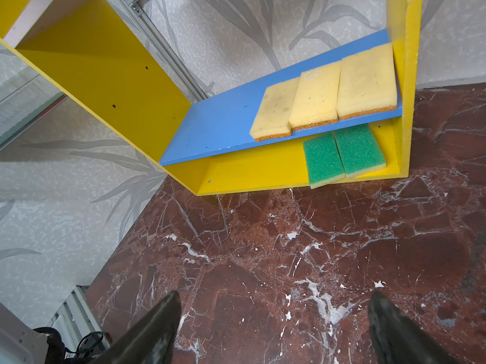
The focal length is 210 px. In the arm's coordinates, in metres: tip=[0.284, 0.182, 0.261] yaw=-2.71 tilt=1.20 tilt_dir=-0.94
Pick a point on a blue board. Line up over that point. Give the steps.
Blue board: at (221, 126)
Where the gripper would land: (355, 341)
Error right in the image ≈ -0.166 m
Error up in the image ≈ 0.349 m
Image right, in the arm's axes = (cos(yaw), sin(yaw)) = (cos(-2.71), sin(-2.71)) = (-0.908, -0.418)
Image up, in the arm's axes = (-sin(yaw), cos(yaw)) = (0.418, -0.908)
Move = error right × image right + error up × image up = -0.166 × (-0.908, -0.418) + 0.349 × (0.418, -0.908) = (0.297, -0.248) m
Target = tip + move = (0.284, 0.182) + (0.297, -0.248) = (0.581, -0.066) m
Length of the move = √(0.297² + (-0.248)²) = 0.387 m
Lined up before the move (within 0.02 m)? 0.387 ≥ 0.02, so no
